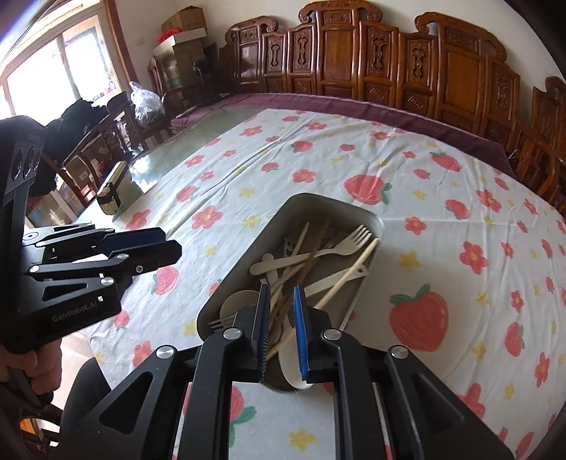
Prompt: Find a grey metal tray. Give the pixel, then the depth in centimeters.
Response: (247, 255), 23 centimetres

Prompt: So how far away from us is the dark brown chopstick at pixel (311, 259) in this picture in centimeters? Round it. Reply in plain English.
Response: Roughly 25 centimetres from the viewpoint.

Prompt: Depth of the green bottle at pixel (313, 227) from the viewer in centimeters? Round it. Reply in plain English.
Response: There isn't a green bottle in this view.

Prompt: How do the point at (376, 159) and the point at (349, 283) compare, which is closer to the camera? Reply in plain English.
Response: Should be the point at (349, 283).

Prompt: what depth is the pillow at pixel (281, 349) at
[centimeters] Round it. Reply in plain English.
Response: I can't find the pillow in this picture.

